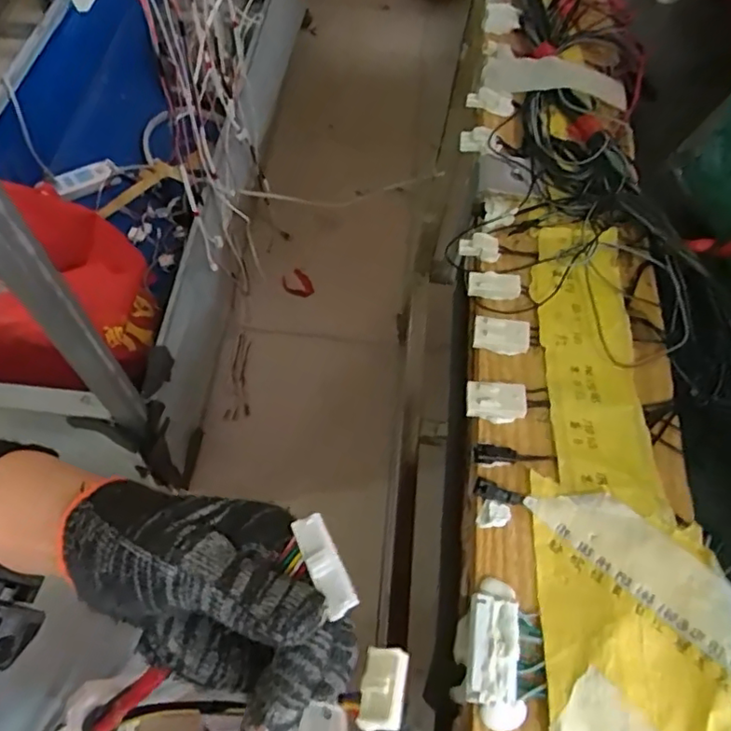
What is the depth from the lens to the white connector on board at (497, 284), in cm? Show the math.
Edge pixels: (467, 284), (521, 288)
Physical size across the line of sight ≈ 2.9 cm
Size in the image = √((521 − 467)² + (288 − 284)²) = 54 px
Focal length ≈ 580 px
Depth = focal length × physical size ÷ size in the image = 580 × 2.9 ÷ 54 = 31.1 cm
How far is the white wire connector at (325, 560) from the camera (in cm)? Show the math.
Edge pixels: (304, 517), (343, 617)
Physical size across the line of sight ≈ 3.9 cm
Size in the image = √((343 − 304)² + (617 − 517)²) = 107 px
Depth = focal length × physical size ÷ size in the image = 580 × 3.9 ÷ 107 = 21.1 cm
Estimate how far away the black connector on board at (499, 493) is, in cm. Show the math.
Edge pixels: (474, 484), (522, 504)
Physical size across the line of sight ≈ 2.3 cm
Size in the image = √((522 − 474)² + (504 − 484)²) = 52 px
Depth = focal length × physical size ÷ size in the image = 580 × 2.3 ÷ 52 = 25.7 cm
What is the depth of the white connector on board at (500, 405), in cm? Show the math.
Edge pixels: (465, 402), (527, 402)
Physical size across the line of sight ≈ 2.9 cm
Size in the image = 527 − 465 = 62 px
Depth = focal length × physical size ÷ size in the image = 580 × 2.9 ÷ 62 = 27.1 cm
